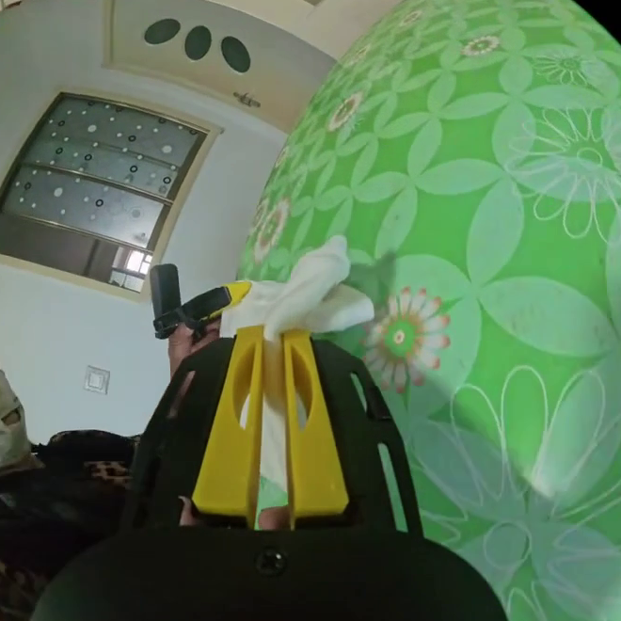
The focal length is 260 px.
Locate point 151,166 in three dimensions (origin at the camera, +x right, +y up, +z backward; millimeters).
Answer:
(-995, 1017, -1453)

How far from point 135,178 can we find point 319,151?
168.6 cm

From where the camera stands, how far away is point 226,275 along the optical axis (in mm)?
1643

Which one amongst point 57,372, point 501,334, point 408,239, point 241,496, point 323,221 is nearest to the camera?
point 241,496

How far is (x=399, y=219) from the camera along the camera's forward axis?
0.176m

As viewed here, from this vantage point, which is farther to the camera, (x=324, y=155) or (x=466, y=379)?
(x=324, y=155)

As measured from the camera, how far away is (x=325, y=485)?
0.057 metres

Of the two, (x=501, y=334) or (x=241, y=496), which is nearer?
(x=241, y=496)

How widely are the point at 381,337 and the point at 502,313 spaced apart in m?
0.071

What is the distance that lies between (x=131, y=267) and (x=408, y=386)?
69.79 inches

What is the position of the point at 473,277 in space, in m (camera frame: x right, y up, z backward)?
(0.080, 0.019, -0.119)

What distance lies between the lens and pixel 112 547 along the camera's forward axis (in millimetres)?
29

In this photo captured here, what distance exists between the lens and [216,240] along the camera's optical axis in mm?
1617

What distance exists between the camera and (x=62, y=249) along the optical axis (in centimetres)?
118.4

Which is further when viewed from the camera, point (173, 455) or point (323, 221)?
point (323, 221)

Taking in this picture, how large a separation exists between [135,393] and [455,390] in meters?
1.810

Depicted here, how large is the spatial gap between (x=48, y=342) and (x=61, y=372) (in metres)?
0.212

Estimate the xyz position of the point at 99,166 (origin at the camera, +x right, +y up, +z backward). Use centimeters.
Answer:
(-130.8, 103.8, -127.1)

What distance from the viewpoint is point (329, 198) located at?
0.893 ft

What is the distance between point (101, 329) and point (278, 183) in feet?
4.922

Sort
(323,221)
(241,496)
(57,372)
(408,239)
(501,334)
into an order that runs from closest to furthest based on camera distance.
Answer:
(241,496)
(501,334)
(408,239)
(323,221)
(57,372)

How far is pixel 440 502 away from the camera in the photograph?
87 millimetres

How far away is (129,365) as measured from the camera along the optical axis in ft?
4.517
